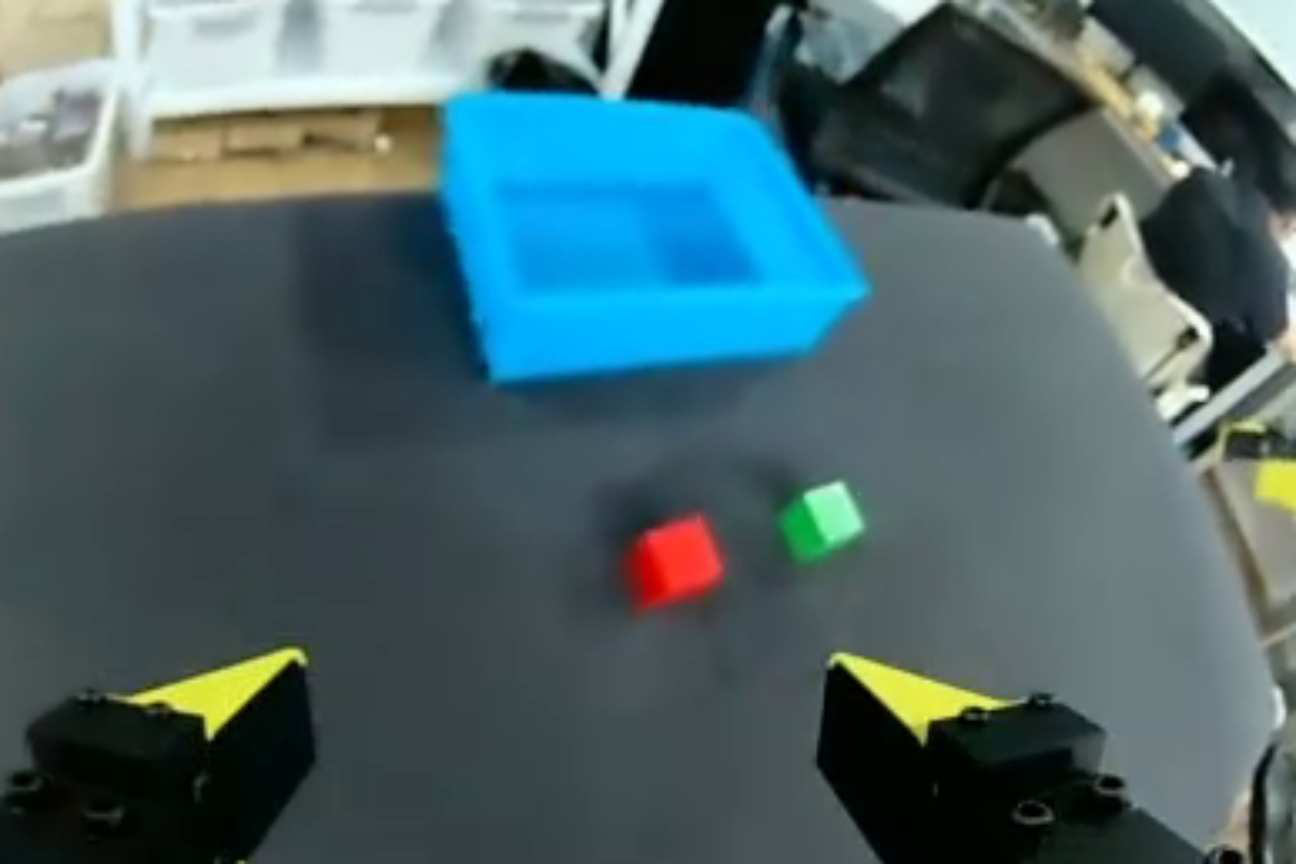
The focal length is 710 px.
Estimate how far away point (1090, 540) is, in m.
0.452
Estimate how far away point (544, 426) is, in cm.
36.7
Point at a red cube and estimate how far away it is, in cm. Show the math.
Pixel: (671, 557)
Edge pixels: (625, 579), (717, 548)
Size in the image = sqrt((717 - 625)^2 + (579 - 548)^2) = 97 px
Physical size ≈ 4.7 cm
Distance = focal length * physical size / size in the image = 710 * 4.7 / 97 = 34.4 cm
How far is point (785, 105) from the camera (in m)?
1.380
